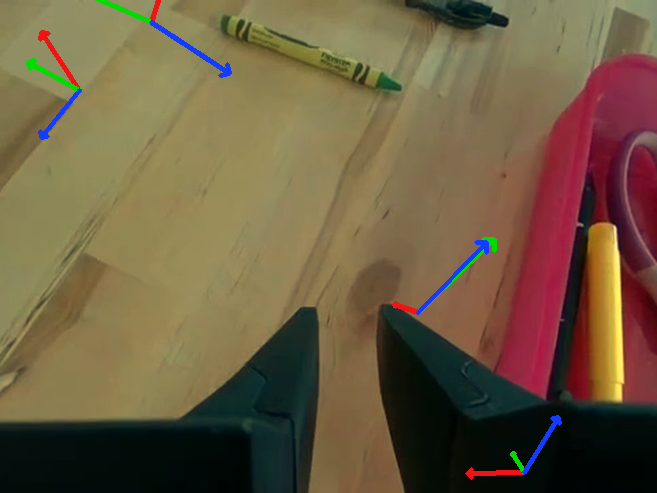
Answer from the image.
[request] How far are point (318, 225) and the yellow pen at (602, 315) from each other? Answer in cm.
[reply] 11.7
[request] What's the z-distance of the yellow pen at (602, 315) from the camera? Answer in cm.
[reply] 17.8
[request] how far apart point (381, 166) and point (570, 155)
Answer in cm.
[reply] 8.2
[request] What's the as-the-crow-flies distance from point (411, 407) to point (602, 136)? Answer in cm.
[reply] 20.3
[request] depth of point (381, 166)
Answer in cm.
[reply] 20.2
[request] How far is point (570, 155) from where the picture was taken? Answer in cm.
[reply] 19.9
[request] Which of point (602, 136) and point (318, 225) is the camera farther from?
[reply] point (602, 136)
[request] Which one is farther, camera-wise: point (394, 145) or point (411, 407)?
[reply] point (394, 145)
